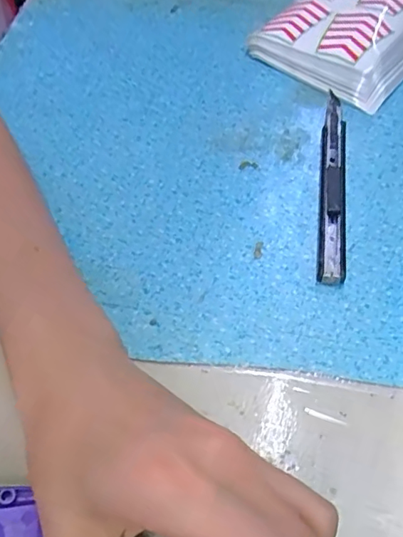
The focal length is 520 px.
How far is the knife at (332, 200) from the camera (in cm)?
31.3
